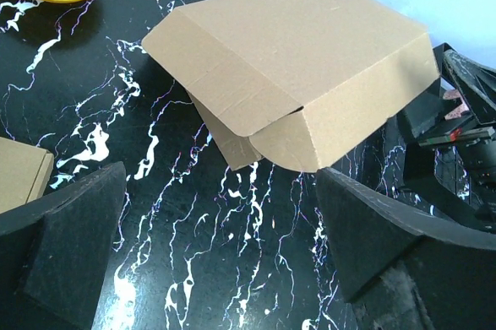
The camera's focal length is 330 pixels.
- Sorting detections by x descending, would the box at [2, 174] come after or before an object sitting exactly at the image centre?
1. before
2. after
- 2. after
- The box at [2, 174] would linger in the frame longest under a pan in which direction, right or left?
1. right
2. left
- 2. left
